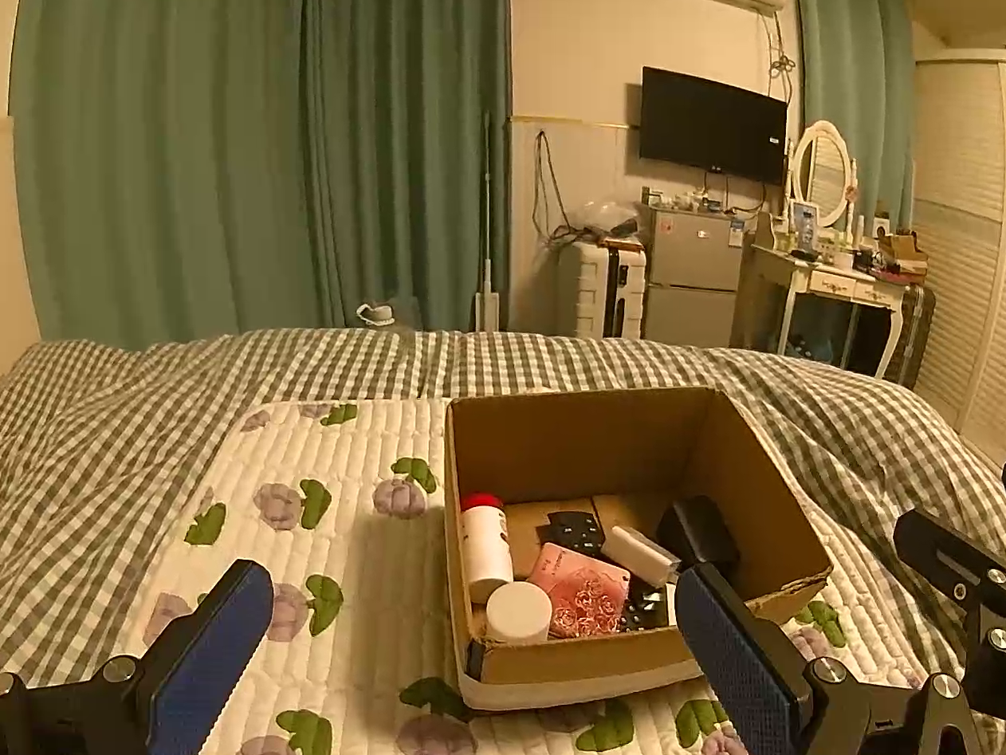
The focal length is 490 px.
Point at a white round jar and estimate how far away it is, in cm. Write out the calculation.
Position in the image: (519, 611)
Edge pixels: (485, 613), (552, 613)
Size in pixels = 552 - 485 = 67 px
True size ~ 3.2 cm
Depth = focal length * true size / size in pixels = 490 * 3.2 / 67 = 23.4 cm
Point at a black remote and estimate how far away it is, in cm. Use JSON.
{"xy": [575, 527], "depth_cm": 36.8}
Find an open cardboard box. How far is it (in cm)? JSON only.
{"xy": [769, 475], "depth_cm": 29.0}
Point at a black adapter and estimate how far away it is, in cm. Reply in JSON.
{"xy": [702, 531], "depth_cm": 33.4}
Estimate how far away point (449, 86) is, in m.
1.796
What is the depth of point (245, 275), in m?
1.494
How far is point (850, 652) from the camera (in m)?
0.247
